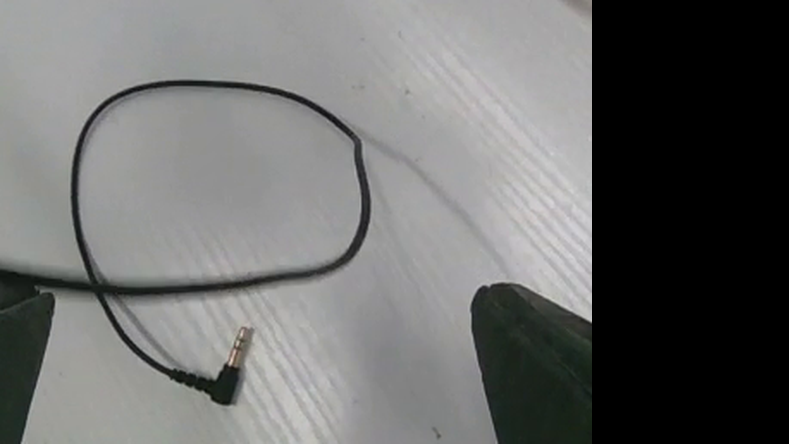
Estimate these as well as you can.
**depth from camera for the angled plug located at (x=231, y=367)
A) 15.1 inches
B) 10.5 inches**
B) 10.5 inches

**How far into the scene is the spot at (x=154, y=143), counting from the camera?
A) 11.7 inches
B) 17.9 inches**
A) 11.7 inches

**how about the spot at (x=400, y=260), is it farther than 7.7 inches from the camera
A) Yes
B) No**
A) Yes

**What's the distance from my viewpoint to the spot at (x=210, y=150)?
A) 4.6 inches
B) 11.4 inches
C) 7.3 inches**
B) 11.4 inches

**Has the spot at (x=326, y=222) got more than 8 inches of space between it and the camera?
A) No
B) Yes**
B) Yes

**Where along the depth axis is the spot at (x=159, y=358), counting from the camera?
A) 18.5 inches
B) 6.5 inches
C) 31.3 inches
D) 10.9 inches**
D) 10.9 inches

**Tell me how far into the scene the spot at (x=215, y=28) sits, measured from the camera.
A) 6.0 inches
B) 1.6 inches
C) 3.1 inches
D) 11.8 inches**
D) 11.8 inches

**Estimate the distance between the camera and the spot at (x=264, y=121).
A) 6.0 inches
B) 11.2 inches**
B) 11.2 inches

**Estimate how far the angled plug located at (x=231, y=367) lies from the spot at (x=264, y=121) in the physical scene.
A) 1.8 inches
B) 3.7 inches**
B) 3.7 inches

